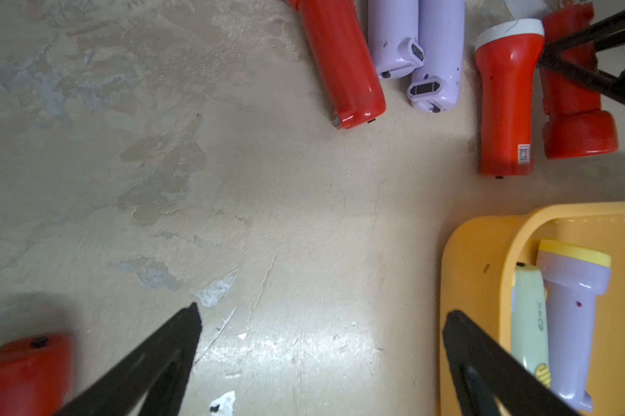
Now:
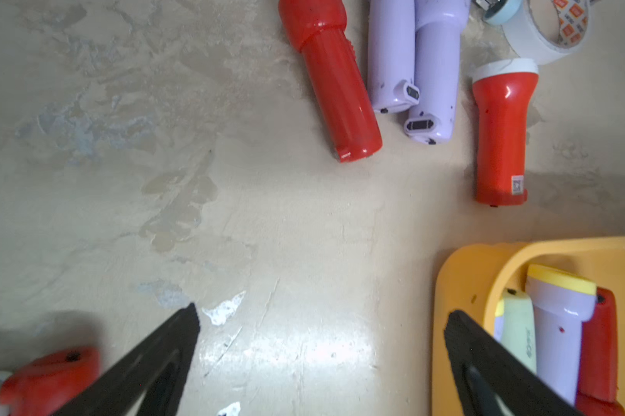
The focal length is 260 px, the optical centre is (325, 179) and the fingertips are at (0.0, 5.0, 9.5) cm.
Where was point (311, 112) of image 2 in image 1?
[308, 76]
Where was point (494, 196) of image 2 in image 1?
[500, 166]
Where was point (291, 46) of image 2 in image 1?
[286, 4]
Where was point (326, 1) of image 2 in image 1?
out of view
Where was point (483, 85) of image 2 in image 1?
[487, 51]
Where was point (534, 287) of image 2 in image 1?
[545, 259]
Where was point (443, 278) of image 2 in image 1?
[449, 254]
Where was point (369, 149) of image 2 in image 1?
[372, 113]
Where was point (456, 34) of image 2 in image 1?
out of view
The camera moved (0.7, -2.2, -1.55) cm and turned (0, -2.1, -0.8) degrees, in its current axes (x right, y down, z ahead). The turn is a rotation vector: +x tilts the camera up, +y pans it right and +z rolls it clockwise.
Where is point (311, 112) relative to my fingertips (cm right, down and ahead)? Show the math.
Same point in image 1: (308, 76)
Lens distortion: small
Without the rotation = (308, 76) rotated by (0, 2.1, 0.8) degrees = (319, 76)
Shift in y = 76 - 112 = -36 px
Pixels from centre = 76 - 179 = -103 px
Depth = (focal length * move down - pixels from centre * move ahead) / shift = (260 * (-2.2) - (-103) * (-1.55)) / (-36) = (-572 - 159.65) / (-36) = -731.65 / (-36) = 20.3 cm
Right of the camera ~ -1.1 cm
Down from the camera ~ -4.9 cm
Offset = (right, down, depth) - fingertips = (-1.1, -4.9, 20.3) - (0.0, 5.0, 9.5) = (-1.1, -9.9, 10.8) cm
Would the fingertips close on that exact spot? no
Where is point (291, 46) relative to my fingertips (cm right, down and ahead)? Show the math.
Same point in image 1: (286, 4)
Lens distortion: small
Without the rotation = (286, 4) rotated by (0, 2.1, 0.8) degrees = (298, 4)
Shift in y = 4 - 46 = -42 px
Pixels from centre = 4 - 179 = -175 px
Depth = (focal length * move down - pixels from centre * move ahead) / shift = (260 * (-2.2) - (-175) * (-1.55)) / (-42) = (-572 - 271.25) / (-42) = -843.25 / (-42) = 20.1 cm
Right of the camera ~ -2.7 cm
Down from the camera ~ -9.6 cm
Offset = (right, down, depth) - fingertips = (-2.7, -9.6, 20.1) - (0.0, 5.0, 9.5) = (-2.7, -14.6, 10.6) cm
Would the fingertips close on that exact spot? no
